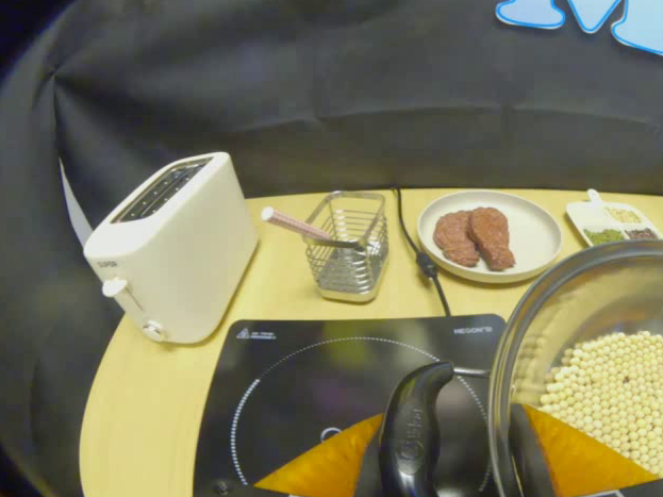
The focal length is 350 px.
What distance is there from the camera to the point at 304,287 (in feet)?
1.514

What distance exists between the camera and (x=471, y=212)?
1.563 ft

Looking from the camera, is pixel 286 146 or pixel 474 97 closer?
pixel 474 97

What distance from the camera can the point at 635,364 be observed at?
0.148m

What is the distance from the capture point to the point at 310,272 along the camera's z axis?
1.588 ft

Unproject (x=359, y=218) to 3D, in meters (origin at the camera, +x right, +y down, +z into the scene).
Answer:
(0.036, -0.045, 0.458)

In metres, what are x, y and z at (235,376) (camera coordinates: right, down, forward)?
(-0.103, 0.135, 0.305)

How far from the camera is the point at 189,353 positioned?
0.401m

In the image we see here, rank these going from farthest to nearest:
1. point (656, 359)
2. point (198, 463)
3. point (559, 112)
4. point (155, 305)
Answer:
1. point (559, 112)
2. point (155, 305)
3. point (198, 463)
4. point (656, 359)

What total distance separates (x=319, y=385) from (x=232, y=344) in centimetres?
11.5

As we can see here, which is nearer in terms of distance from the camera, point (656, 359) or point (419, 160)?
point (656, 359)

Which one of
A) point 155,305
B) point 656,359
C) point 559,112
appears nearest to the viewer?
point 656,359

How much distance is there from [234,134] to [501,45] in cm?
49.0

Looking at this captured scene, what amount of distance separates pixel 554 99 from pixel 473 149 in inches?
7.25

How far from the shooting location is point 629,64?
0.335 m

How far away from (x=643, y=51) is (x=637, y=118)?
0.162 m

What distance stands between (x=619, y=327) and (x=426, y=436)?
18.7 centimetres

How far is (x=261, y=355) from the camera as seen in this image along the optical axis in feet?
1.052

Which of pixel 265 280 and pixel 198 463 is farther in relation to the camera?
pixel 265 280

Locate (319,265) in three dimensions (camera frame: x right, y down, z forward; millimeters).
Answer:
(-15, 23, 406)

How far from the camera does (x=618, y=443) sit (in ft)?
0.361

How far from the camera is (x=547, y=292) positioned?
154 millimetres

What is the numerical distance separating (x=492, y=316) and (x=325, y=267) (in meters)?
0.203
